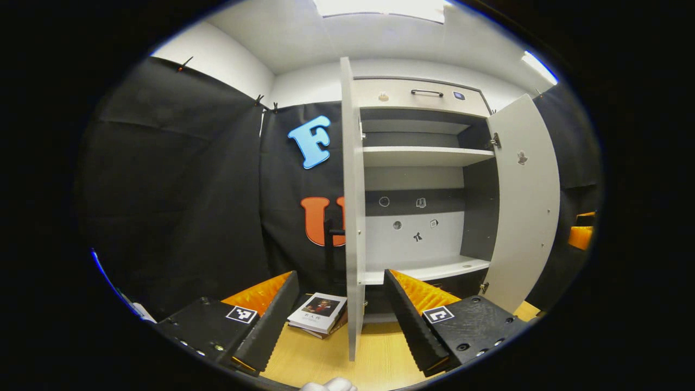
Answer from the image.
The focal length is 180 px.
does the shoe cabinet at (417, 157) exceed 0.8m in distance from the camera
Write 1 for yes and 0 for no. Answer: 0
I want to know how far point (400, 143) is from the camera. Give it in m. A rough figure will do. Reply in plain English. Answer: From where the picture was taken, point (400, 143) is about 0.62m away.
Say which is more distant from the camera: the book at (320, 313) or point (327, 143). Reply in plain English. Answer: Between the book at (320, 313) and point (327, 143), the object deeper in the scene is point (327, 143).
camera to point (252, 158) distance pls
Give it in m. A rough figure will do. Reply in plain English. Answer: The distance between the lens and point (252, 158) is 0.82m.
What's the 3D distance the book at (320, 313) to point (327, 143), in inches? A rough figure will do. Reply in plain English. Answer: In the real scene, the book at (320, 313) and point (327, 143) are separated by 33in, point to point.
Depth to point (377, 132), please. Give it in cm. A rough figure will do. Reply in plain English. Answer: From where the picture was taken, point (377, 132) is about 62cm away.
